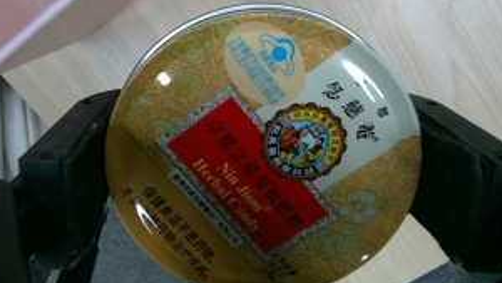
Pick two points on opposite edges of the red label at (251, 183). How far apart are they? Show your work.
Physical size ≈ 3.1 cm
Endpoints: (199, 120), (295, 236)
Size in pixels = √((295 - 199)² + (236 - 120)²) = 151 px
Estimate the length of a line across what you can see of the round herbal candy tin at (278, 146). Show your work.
Physical size ≈ 6.1 cm
Endpoints: (107, 146), (419, 146)
Size in pixels = 419 - 107 = 312 px
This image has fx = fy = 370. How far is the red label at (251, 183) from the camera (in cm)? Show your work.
Distance from the camera = focal length · physical size / size in pixels = 370 · 3.1 / 151 = 7.6 cm
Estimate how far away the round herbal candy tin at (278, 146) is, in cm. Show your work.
Distance from the camera = focal length · physical size / size in pixels = 370 · 6.1 / 312 = 7.2 cm
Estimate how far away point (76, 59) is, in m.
0.252
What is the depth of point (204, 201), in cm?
7.3
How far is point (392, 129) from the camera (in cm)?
6.9
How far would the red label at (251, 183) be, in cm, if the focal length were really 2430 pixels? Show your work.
Distance from the camera = focal length · physical size / size in pixels = 2430 · 3.1 / 151 = 49.9 cm
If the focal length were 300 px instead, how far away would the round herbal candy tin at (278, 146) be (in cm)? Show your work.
Distance from the camera = focal length · physical size / size in pixels = 300 · 6.1 / 312 = 5.9 cm
